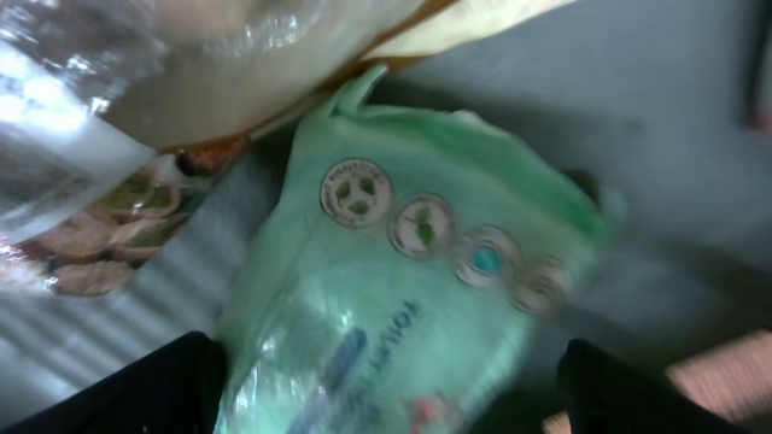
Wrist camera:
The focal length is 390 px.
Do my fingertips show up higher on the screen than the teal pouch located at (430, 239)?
no

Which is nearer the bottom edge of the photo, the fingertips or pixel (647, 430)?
pixel (647, 430)

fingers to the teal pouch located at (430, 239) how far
approx. 3.5 cm

